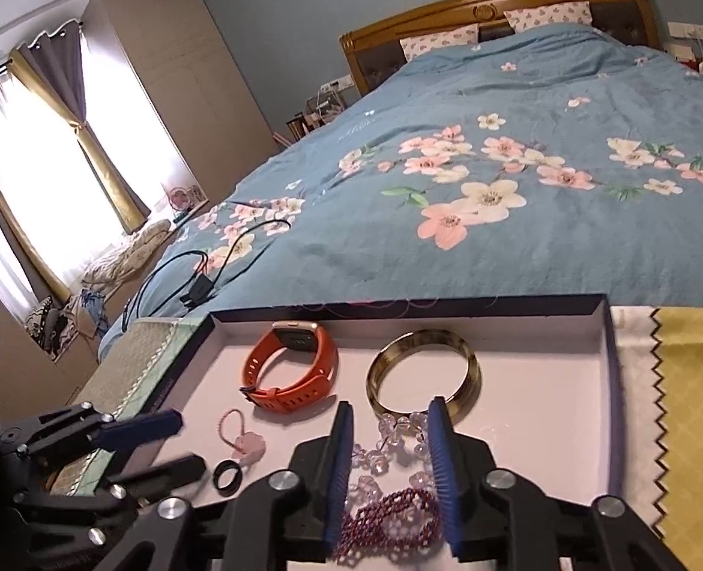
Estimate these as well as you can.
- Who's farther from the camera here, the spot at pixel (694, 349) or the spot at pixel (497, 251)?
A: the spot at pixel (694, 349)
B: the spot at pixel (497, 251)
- B
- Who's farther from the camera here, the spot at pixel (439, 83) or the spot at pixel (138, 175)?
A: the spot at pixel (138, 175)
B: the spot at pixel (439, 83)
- A
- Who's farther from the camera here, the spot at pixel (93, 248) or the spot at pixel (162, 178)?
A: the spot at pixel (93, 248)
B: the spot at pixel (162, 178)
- B
